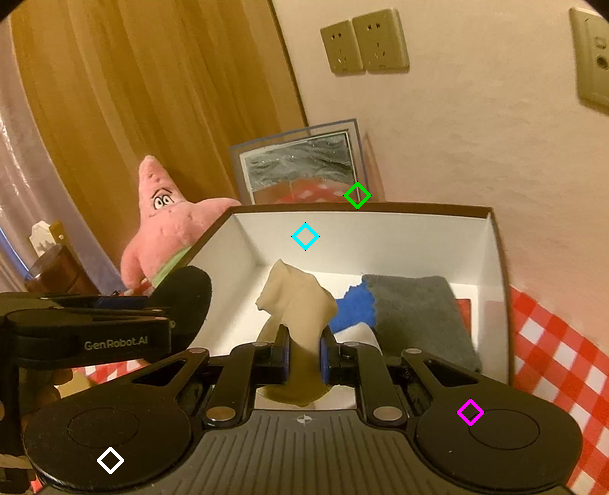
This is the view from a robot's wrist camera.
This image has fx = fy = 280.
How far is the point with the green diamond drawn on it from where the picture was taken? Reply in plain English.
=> Estimated at 447 millimetres.
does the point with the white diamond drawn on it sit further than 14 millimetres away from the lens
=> Yes
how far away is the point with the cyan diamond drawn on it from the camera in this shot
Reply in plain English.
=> The point with the cyan diamond drawn on it sits about 378 millimetres away.
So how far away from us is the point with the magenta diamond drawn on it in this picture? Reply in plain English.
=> Estimated at 52 millimetres.
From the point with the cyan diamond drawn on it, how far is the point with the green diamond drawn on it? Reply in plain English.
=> Looks like 132 millimetres.
